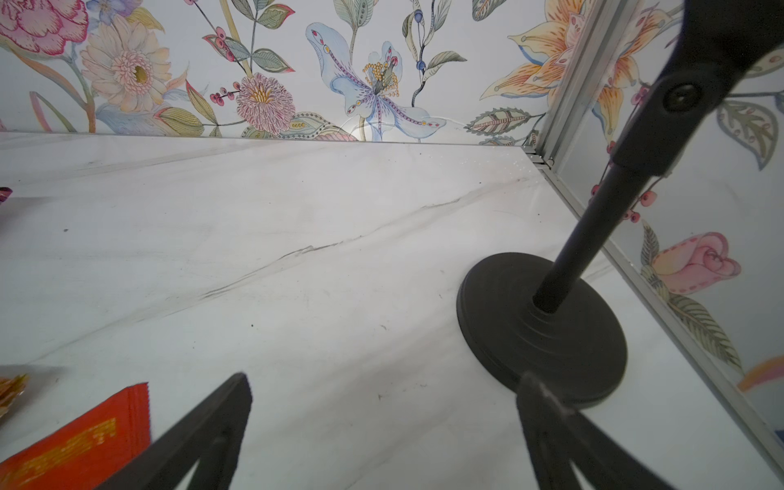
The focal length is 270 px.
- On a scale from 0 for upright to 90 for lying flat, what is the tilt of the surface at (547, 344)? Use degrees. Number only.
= 79
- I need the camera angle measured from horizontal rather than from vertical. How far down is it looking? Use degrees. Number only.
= 45
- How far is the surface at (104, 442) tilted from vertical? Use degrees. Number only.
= 73
